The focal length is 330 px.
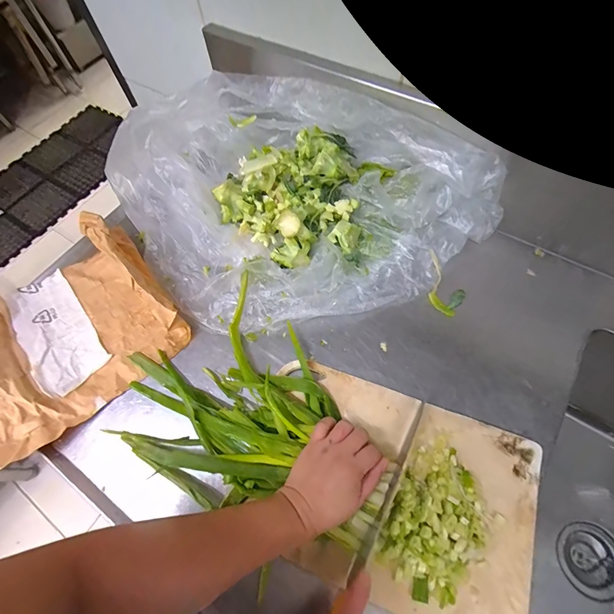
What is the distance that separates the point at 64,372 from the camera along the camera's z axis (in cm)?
48.6

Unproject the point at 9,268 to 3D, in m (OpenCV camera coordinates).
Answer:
(-1.448, -0.185, 1.586)

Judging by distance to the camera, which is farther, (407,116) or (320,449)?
(407,116)

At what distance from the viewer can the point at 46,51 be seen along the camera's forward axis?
182.6 cm

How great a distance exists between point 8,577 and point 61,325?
1.342ft

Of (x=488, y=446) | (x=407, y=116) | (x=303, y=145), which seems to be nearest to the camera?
(x=488, y=446)

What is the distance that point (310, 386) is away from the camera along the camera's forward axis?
1.503ft

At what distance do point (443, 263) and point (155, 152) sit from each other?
527 millimetres

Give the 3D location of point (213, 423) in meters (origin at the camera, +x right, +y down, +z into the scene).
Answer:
(-0.123, 0.154, 0.428)

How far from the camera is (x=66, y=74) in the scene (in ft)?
6.697

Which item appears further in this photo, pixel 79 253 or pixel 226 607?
pixel 79 253

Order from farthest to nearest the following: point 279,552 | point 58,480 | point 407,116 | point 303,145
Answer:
point 58,480
point 303,145
point 407,116
point 279,552

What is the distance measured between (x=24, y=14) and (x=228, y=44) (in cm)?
194.4

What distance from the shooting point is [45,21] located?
1770mm

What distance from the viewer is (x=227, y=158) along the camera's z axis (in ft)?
2.066

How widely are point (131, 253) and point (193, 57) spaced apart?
0.927 metres

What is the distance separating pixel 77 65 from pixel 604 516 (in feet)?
10.499

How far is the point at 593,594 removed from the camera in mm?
571

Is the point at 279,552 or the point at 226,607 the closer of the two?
the point at 279,552

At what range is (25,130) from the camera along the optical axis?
5.991ft

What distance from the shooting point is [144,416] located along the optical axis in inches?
18.13

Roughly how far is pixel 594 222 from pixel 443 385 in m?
0.385

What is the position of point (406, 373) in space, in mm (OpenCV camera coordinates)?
(146, 97, 476)
